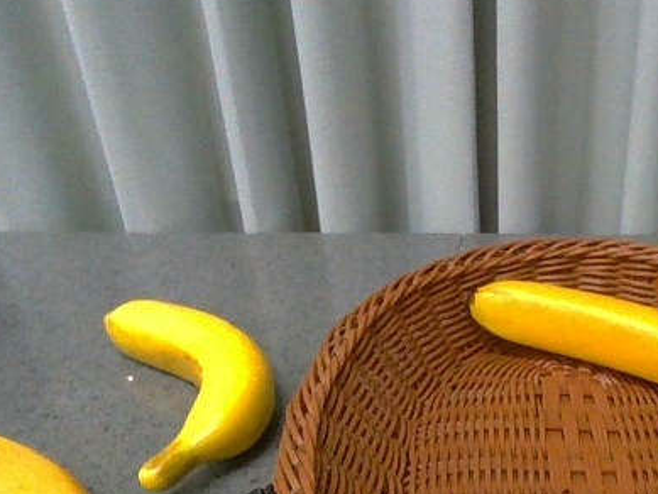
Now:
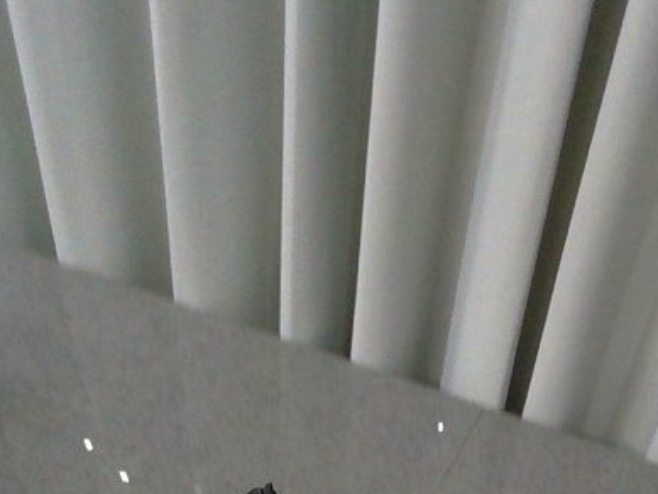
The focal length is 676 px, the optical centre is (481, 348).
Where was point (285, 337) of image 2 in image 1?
[250, 231]
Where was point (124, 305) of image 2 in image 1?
[78, 243]
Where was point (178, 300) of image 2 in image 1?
[132, 229]
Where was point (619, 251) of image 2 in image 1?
[545, 30]
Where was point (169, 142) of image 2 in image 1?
[87, 52]
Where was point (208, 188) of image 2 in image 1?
[137, 96]
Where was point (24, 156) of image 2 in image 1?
out of view
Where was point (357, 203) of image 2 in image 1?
[289, 71]
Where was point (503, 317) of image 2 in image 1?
[457, 132]
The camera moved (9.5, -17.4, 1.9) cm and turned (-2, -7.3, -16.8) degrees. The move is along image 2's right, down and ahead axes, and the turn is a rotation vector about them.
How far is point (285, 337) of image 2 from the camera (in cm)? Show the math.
In image 1: (250, 231)
Lens distortion: small
Corrected for the turn = (250, 231) rotated by (2, 7.3, 16.8) degrees = (385, 163)
Parallax in y = 163 - 337 = -174 px
Pixels from centre = 163 - 348 = -185 px
Depth = (focal length × move down - pixels from centre × move ahead) / parallax = (676 × (-17.4) - (-185) × 1.9) / (-174) = (-11762.4 - (-351.5)) / (-174) = -11410.9 / (-174) = 65.6 cm
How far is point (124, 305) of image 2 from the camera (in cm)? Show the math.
In image 1: (78, 243)
Lens distortion: small
Corrected for the turn = (78, 243) rotated by (2, 7.3, 16.8) degrees = (230, 132)
Parallax in y = 132 - 305 = -173 px
Pixels from centre = 132 - 348 = -216 px
Depth = (focal length × move down - pixels from centre × move ahead) / parallax = (676 × (-17.4) - (-216) × 1.9) / (-173) = (-11762.4 - (-410.4)) / (-173) = -11352 / (-173) = 65.6 cm
